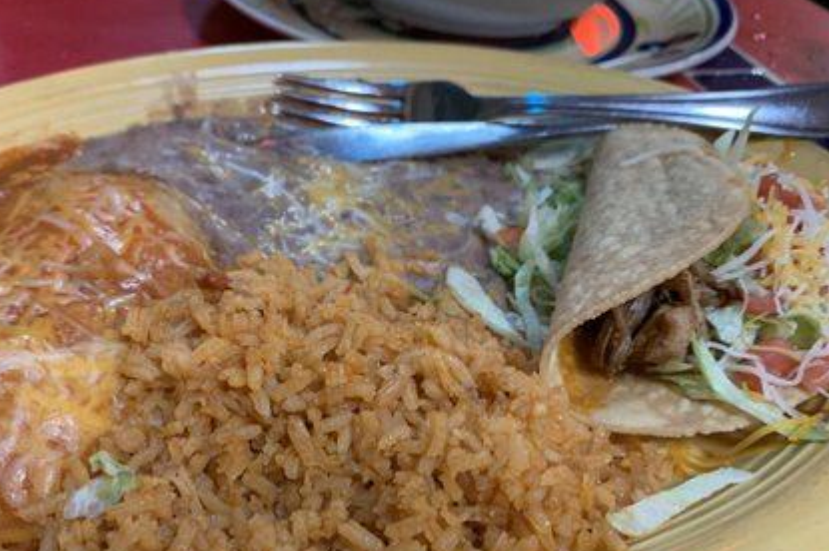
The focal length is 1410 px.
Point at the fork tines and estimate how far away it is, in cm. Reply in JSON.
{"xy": [336, 100], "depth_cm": 48.2}
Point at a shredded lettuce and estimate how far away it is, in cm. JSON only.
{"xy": [674, 502], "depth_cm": 34.7}
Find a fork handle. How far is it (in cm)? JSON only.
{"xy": [710, 106], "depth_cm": 46.1}
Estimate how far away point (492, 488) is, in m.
0.34
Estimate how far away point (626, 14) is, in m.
0.59
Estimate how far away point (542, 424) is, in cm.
35.5
